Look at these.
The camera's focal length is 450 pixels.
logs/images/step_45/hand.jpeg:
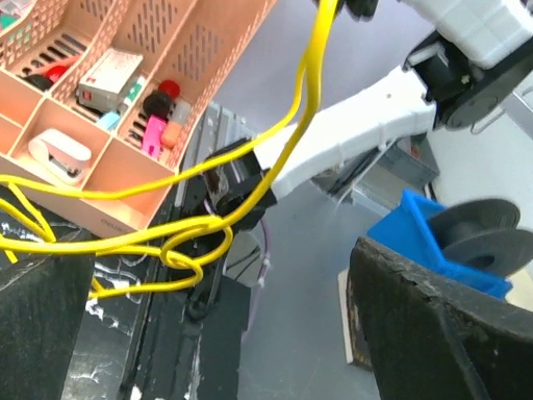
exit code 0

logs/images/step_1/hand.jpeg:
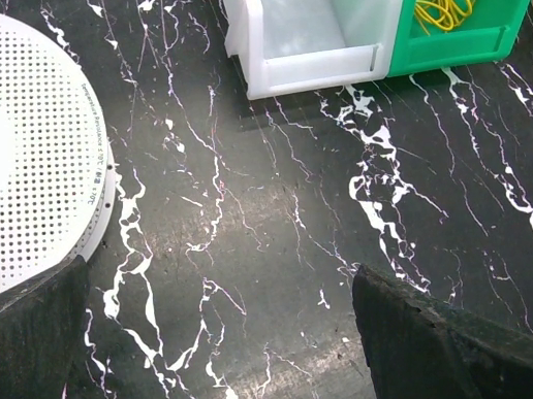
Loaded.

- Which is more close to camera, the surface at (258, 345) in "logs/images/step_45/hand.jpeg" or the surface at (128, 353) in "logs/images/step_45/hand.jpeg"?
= surface at (128, 353) in "logs/images/step_45/hand.jpeg"
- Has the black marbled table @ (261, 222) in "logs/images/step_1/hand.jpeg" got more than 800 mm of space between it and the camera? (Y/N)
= N
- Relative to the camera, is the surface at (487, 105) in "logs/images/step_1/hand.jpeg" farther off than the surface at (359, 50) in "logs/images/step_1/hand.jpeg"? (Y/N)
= Y
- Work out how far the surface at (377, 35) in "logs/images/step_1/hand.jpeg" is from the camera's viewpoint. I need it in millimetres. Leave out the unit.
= 366
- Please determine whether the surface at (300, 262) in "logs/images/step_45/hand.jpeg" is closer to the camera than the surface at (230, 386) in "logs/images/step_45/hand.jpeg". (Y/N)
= N
